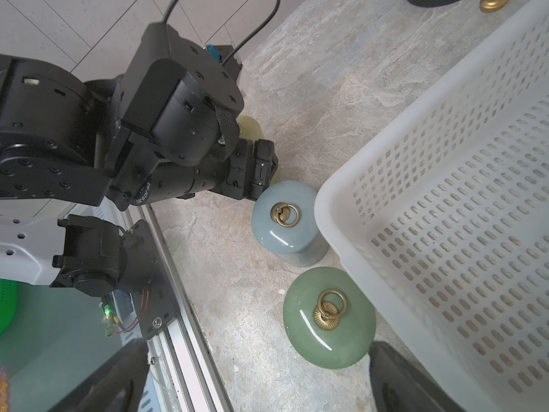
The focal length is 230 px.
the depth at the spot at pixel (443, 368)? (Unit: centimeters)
15.5 centimeters from the camera.

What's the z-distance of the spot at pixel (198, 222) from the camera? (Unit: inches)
I'd estimate 16.0 inches.

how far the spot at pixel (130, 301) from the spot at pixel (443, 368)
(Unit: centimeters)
Close to 42.0 centimeters.

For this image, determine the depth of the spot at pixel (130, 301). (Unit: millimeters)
It's 370 millimeters away.

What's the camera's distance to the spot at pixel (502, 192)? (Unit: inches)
The camera is 10.9 inches from the spot at pixel (502, 192).

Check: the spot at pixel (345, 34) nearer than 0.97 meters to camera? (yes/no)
yes

